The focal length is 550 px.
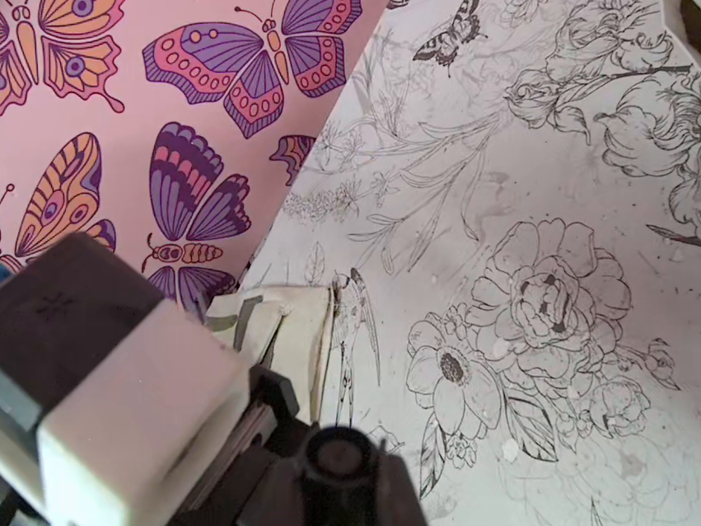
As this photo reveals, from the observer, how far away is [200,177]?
690mm

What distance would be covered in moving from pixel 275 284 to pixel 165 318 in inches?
20.63

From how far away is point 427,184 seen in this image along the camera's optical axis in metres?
0.48

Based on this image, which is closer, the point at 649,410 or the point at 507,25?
the point at 649,410

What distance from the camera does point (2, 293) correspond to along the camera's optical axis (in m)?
0.10

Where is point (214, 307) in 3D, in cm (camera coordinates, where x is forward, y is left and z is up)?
(70.7, 17.2, -4.7)

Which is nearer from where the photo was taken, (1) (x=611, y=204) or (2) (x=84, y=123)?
(1) (x=611, y=204)

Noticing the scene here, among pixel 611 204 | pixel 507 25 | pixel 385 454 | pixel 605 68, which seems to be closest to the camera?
pixel 385 454

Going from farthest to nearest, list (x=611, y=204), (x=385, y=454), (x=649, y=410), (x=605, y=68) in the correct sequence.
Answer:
(x=605, y=68)
(x=611, y=204)
(x=649, y=410)
(x=385, y=454)

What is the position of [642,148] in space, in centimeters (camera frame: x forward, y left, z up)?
(33.7, -17.7, 6.6)

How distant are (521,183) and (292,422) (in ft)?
0.89

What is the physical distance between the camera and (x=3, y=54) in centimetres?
53.8

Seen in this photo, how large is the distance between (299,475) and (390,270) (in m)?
0.40

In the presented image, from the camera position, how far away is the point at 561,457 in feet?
1.10

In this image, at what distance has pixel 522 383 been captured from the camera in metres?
0.36

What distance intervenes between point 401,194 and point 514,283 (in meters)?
0.15

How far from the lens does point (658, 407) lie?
0.984 ft

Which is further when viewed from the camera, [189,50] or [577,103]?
[189,50]

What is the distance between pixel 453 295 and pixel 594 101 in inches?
6.30

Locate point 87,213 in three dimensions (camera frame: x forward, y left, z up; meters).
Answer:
(0.654, 0.315, 0.057)

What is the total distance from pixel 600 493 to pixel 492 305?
0.398 ft

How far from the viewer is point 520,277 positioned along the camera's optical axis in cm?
38.1

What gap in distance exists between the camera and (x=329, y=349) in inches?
20.53
